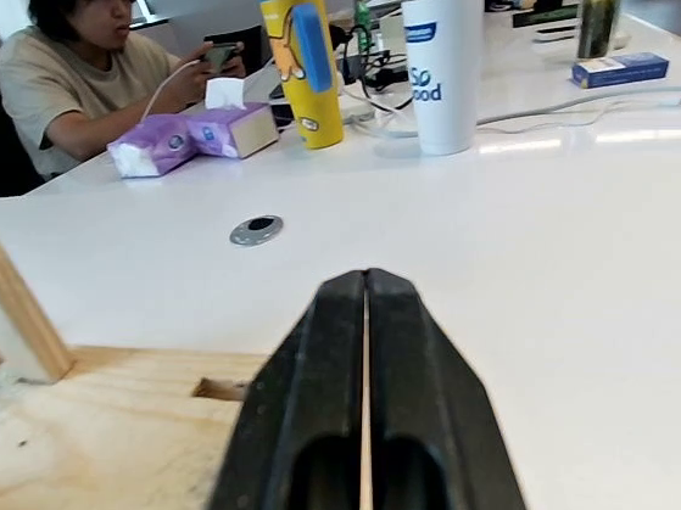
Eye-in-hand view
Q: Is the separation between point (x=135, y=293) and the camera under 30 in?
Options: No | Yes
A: Yes
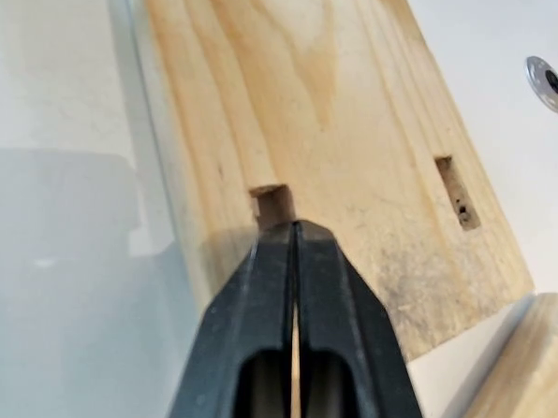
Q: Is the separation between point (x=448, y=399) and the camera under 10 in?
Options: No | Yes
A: Yes
